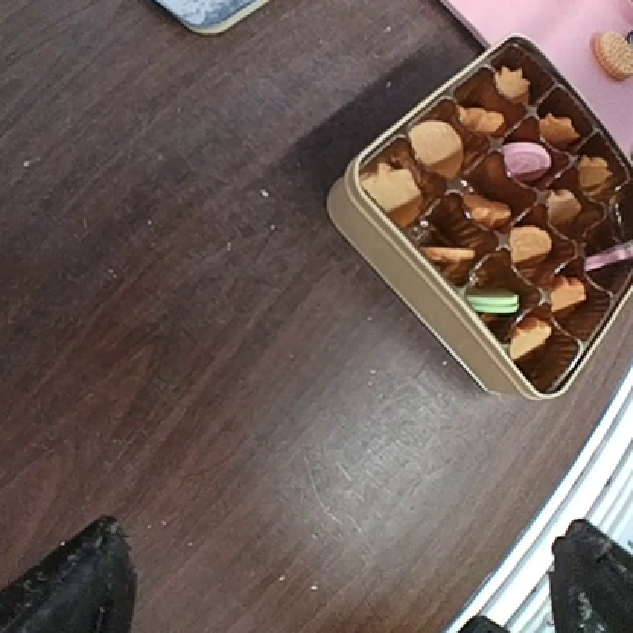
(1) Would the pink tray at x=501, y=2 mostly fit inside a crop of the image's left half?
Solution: no
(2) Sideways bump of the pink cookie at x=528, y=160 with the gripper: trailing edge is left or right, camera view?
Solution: left
